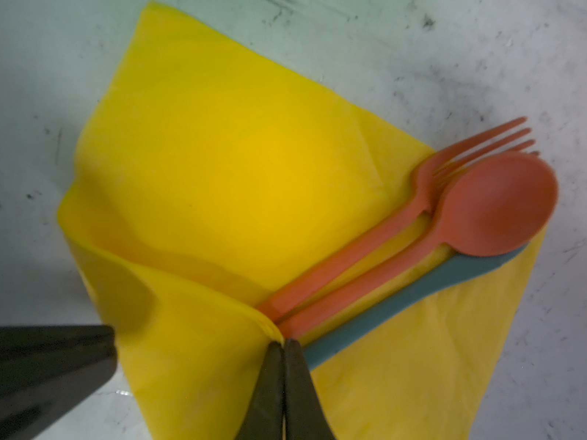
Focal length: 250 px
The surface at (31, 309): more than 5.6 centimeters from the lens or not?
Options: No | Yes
Yes
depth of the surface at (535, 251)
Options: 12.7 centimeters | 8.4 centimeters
12.7 centimeters
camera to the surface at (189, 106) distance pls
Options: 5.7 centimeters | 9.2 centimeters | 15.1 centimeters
9.2 centimeters
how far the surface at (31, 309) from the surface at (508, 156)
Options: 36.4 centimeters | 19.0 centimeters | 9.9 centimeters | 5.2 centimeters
19.0 centimeters
